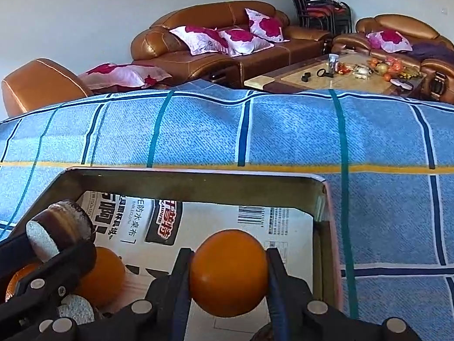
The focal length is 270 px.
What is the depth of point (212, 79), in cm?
178.9
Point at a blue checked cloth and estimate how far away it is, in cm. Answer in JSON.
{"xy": [422, 243], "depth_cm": 15.2}
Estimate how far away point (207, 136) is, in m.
0.21
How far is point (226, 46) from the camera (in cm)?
202.8
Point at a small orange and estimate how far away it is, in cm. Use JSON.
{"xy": [228, 271], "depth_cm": 9.7}
